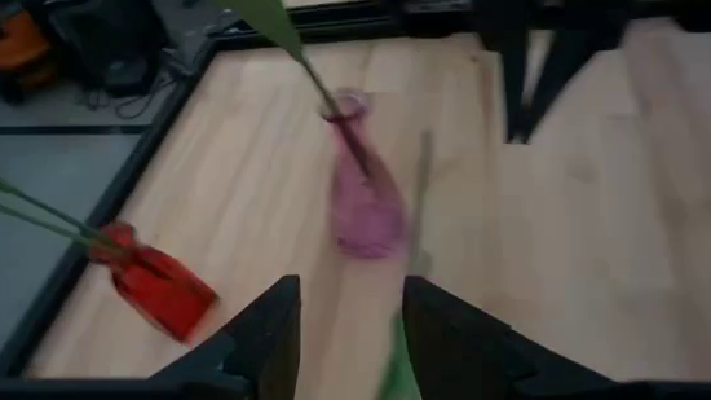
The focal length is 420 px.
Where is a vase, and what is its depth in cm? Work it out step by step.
Location: (157, 285)
Opposite edges: (130, 303), (168, 255)
Apparent span = sqrt((168 - 130)^2 + (303 - 255)^2) = 61 px
Physical span: about 5.0 cm
Distance = focal length * physical span / apparent span = 420 * 5.0 / 61 = 34.4 cm
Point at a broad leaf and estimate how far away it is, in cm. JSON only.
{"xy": [252, 9], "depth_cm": 24.9}
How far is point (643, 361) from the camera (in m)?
0.276
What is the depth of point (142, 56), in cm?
217.9
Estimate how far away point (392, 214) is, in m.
0.350
